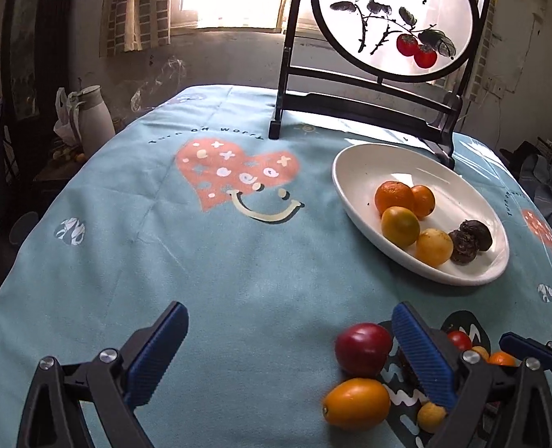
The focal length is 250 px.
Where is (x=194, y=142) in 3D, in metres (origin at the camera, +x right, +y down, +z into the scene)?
(-0.114, -0.113, 0.327)

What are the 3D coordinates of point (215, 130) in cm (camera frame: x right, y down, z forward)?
(-9.5, -14.6, 37.2)

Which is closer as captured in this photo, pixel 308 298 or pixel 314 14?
pixel 308 298

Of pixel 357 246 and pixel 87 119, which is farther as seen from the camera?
pixel 87 119

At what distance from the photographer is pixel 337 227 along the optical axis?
257 mm

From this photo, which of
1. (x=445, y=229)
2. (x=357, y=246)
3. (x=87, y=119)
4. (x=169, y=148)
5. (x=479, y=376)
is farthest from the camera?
(x=87, y=119)

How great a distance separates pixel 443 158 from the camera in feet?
1.365

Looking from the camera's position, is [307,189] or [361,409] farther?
[307,189]

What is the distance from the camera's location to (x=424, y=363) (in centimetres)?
7.2

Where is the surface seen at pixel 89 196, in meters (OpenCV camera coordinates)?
(-0.212, -0.032, 0.230)

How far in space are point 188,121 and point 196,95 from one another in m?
0.181

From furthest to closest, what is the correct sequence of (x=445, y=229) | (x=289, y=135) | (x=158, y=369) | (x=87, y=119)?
(x=87, y=119), (x=289, y=135), (x=445, y=229), (x=158, y=369)

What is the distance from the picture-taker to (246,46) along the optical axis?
84.2 centimetres

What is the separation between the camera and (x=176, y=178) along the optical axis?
0.887 feet

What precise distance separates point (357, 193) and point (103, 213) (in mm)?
289

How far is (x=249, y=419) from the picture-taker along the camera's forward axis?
4.92 inches

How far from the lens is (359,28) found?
324 mm

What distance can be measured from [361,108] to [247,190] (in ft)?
0.976

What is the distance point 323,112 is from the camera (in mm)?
426

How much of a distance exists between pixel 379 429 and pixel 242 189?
0.853ft

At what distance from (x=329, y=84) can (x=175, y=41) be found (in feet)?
2.281

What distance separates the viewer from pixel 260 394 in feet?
0.454

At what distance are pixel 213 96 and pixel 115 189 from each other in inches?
14.64
